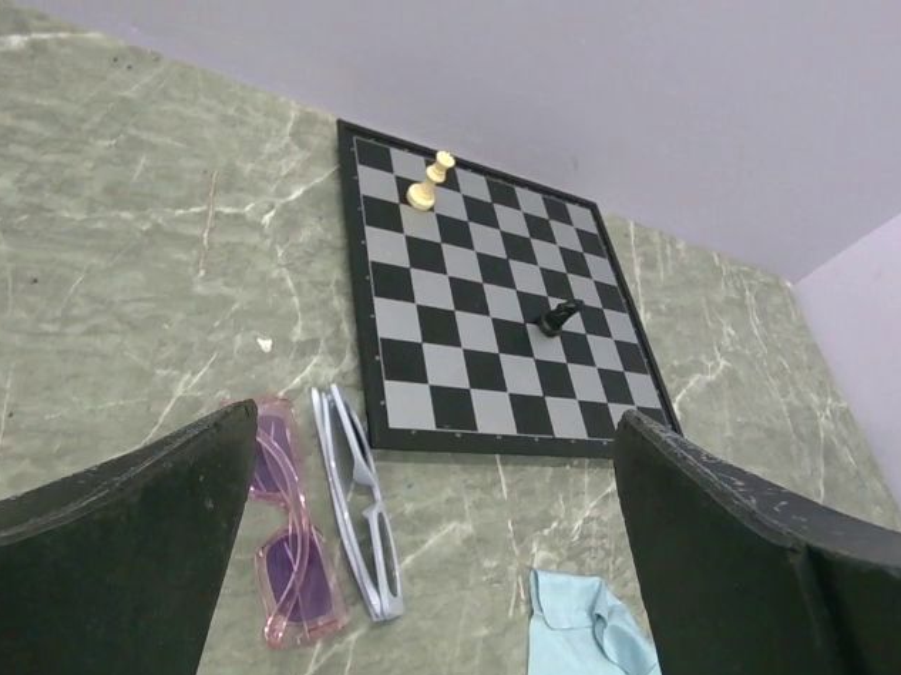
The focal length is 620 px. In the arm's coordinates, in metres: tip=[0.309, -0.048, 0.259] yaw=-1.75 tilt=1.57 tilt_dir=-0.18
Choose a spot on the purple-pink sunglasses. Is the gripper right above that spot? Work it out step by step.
Purple-pink sunglasses: at (289, 547)
Where the gripper would land: (212, 637)
Gap right in the picture ~ 0.030 m
Gap up in the picture ~ 0.051 m
Picture right, in the arm's axes = (cos(yaw), sin(yaw)) = (cos(-1.75), sin(-1.75)) = (-0.178, -0.984)
Picture up, in the arm's axes = (-sin(yaw), cos(yaw)) = (0.984, -0.178)
Move = gap right * picture right + gap up * picture up = 0.030 * (-0.178, -0.984) + 0.051 * (0.984, -0.178) = (0.045, -0.039) m
Goal = tip + move = (0.309, -0.048) + (0.045, -0.039) = (0.354, -0.087) m
Distance to move = sqrt(0.045**2 + (-0.039)**2) = 0.060 m
Lined up (within 0.02 m)? 0.060 >= 0.02, so no
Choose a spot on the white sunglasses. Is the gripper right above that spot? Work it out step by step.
White sunglasses: at (367, 486)
Where the gripper would land: (212, 637)
Gap right in the picture ~ 0.076 m
Gap up in the picture ~ 0.103 m
Picture right, in the arm's axes = (cos(yaw), sin(yaw)) = (cos(-1.75), sin(-1.75)) = (-0.178, -0.984)
Picture up, in the arm's axes = (-sin(yaw), cos(yaw)) = (0.984, -0.178)
Move = gap right * picture right + gap up * picture up = 0.076 * (-0.178, -0.984) + 0.103 * (0.984, -0.178) = (0.088, -0.093) m
Goal = tip + move = (0.309, -0.048) + (0.088, -0.093) = (0.397, -0.141) m
Distance to move = sqrt(0.088**2 + (-0.093)**2) = 0.128 m
Lined up (within 0.02 m)? 0.128 >= 0.02, so no
